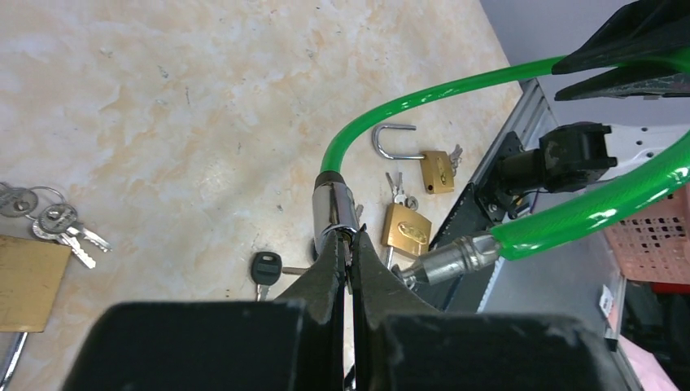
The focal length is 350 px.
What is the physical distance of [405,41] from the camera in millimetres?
487

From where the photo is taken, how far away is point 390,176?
421 mm

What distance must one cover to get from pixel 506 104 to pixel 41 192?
2.207 ft

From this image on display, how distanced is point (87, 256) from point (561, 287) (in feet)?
2.41

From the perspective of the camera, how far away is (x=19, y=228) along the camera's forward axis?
0.683 ft

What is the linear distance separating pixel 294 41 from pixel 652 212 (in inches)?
33.16

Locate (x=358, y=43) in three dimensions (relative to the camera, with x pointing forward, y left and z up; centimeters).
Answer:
(42.6, -0.9, 18.4)

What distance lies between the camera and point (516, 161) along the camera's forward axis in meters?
0.55

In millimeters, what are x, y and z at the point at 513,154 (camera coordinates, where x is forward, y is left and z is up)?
(611, -283, 72)

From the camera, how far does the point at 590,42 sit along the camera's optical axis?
219mm

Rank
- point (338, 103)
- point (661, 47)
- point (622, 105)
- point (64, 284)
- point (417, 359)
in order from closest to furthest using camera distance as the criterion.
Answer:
point (417, 359) < point (661, 47) < point (64, 284) < point (338, 103) < point (622, 105)

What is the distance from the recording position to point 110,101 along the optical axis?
25.0 cm

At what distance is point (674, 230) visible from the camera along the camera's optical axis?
75.0cm

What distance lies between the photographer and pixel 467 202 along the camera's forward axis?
0.51m

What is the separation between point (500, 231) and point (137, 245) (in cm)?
23.8

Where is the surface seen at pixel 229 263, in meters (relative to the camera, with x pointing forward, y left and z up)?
(0.284, 0.098, -0.055)

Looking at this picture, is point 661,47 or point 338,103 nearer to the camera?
point 661,47

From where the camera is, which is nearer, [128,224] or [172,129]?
[128,224]

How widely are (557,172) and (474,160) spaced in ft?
0.38

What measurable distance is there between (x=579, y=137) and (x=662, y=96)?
0.28 metres

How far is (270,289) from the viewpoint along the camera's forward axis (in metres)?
0.30

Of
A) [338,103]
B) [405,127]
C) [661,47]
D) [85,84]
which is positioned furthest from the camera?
[405,127]

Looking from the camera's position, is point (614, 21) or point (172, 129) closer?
point (614, 21)
